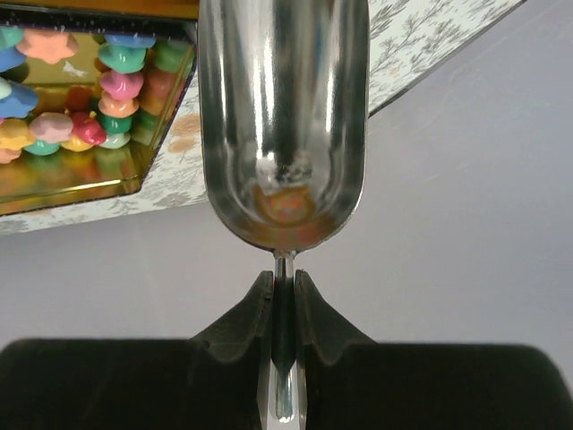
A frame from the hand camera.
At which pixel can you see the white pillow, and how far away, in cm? I can't tell, because I don't see any white pillow.
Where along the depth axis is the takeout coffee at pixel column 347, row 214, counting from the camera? I don't see any takeout coffee in this image.
The point at column 264, row 215 or the point at column 517, row 361, which one's closer? Pretty sure it's the point at column 517, row 361.
